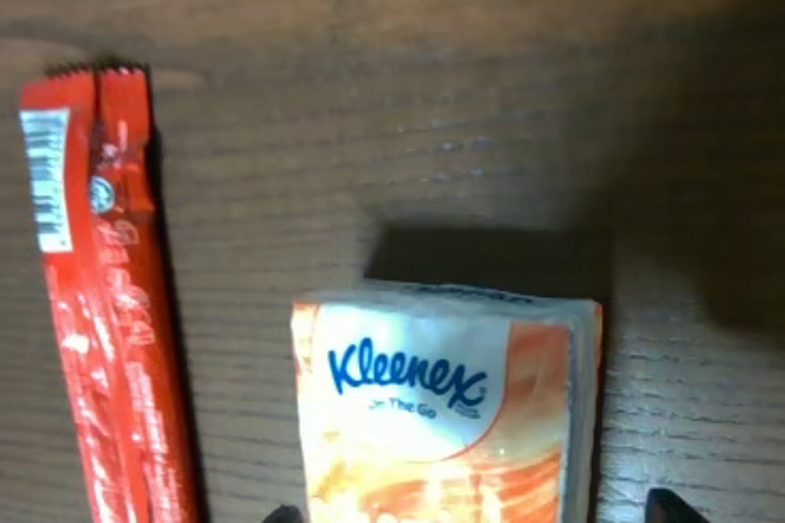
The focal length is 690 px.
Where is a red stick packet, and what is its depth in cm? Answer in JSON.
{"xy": [86, 107], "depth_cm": 15.1}
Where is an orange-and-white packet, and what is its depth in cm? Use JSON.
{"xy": [445, 370], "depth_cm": 10.9}
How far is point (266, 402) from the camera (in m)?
0.162
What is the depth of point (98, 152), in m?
0.151
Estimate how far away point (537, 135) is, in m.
0.129
